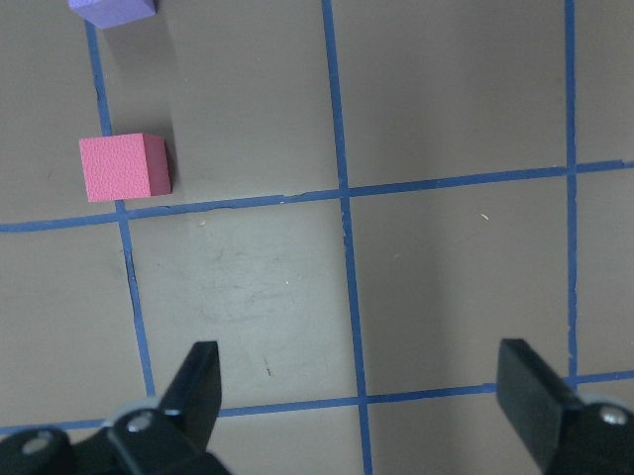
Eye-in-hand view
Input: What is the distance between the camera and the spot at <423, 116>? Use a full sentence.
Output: Along the camera's viewing axis, the spot at <423, 116> is 47.8 cm out.
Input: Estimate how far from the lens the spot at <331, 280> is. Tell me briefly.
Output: The depth at the spot at <331, 280> is 50.8 cm.
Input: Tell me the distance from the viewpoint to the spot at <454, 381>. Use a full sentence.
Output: Measured from the camera, the spot at <454, 381> is 52.6 cm away.
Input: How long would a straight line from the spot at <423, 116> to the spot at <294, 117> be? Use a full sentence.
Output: The vector from the spot at <423, 116> to the spot at <294, 117> has a length of 13.3 cm.
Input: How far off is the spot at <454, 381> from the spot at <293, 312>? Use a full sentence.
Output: The spot at <293, 312> and the spot at <454, 381> are 19.9 cm apart.
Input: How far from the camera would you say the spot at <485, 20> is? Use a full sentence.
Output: The camera is separated from the spot at <485, 20> by 46.2 cm.
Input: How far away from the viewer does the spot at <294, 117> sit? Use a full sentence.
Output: The spot at <294, 117> has a depth from the camera of 48.0 cm.
